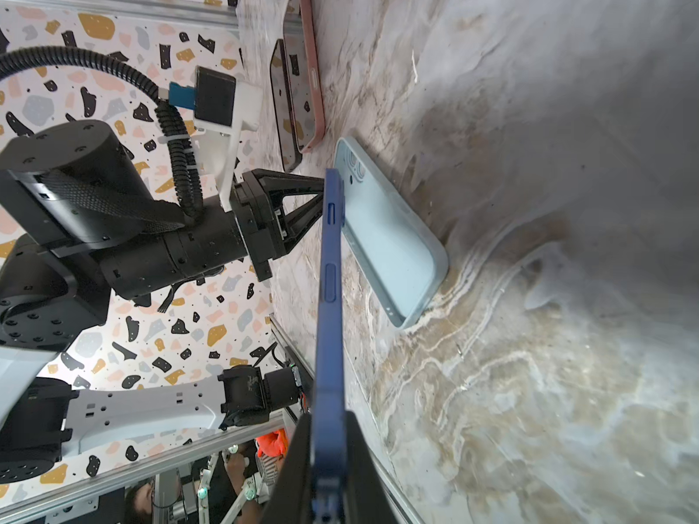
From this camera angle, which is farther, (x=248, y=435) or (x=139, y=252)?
(x=248, y=435)

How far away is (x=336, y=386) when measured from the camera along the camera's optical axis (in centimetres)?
7.4

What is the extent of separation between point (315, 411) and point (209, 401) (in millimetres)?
459

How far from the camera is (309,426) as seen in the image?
84 millimetres

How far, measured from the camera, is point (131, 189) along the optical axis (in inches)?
7.28

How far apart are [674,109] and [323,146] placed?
26.9 centimetres

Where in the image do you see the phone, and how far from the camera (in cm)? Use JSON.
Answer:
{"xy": [329, 272], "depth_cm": 10.1}

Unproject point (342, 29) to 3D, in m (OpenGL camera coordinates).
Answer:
(-0.007, 0.183, -0.246)

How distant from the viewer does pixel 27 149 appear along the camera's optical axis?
0.515 ft

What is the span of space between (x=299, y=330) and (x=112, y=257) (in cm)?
36.0

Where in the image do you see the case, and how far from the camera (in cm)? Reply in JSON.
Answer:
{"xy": [390, 240], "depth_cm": 21.9}

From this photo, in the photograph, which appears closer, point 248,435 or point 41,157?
point 41,157

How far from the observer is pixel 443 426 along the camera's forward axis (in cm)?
20.0

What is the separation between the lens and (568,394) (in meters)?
0.126

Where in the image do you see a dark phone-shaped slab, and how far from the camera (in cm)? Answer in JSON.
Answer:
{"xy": [283, 114], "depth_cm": 39.7}

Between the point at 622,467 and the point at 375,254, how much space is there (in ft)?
0.552

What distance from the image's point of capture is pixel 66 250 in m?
0.186

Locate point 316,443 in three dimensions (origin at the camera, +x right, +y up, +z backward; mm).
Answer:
(-8, -38, -66)

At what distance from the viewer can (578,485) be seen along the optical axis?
0.128 metres

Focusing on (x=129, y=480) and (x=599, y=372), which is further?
(x=129, y=480)
